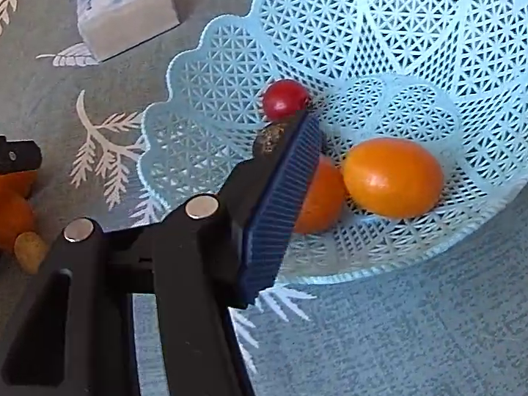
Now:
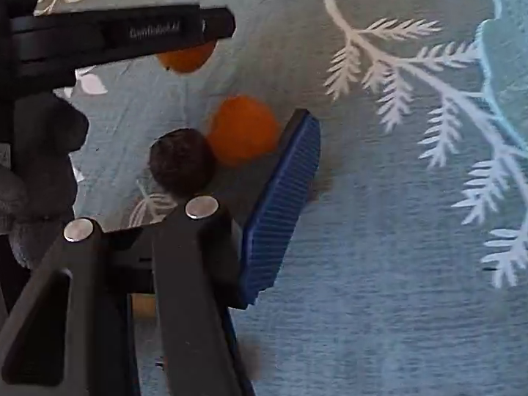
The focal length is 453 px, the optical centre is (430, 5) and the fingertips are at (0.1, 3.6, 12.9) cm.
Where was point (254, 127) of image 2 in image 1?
[17, 213]
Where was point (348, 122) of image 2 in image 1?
[85, 205]
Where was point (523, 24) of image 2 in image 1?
[199, 102]
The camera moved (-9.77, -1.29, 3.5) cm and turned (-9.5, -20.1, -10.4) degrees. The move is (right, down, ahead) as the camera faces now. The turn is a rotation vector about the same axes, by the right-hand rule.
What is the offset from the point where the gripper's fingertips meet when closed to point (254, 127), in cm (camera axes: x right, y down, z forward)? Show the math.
Same point in image 1: (17, 213)
Lens distortion: too large to triangulate
Depth by eye: about 20.0 cm
Right of the camera: about -8.5 cm
Down from the camera: about 5.9 cm
From the fingertips = (right, down, depth) - fingertips = (-8.5, 5.9, 20.0) - (0.1, 3.6, 12.9) = (-8.6, 2.3, 7.1) cm
Between the fingers? no
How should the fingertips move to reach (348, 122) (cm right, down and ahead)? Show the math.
Same point in image 1: (85, 205)
Lens distortion: too large to triangulate
Depth by eye: about 23.2 cm
Right of the camera: about -4.4 cm
Down from the camera: about 6.2 cm
From the fingertips = (right, down, depth) - fingertips = (-4.4, 6.2, 23.2) - (0.1, 3.6, 12.9) = (-4.5, 2.6, 10.3) cm
Between the fingers? no
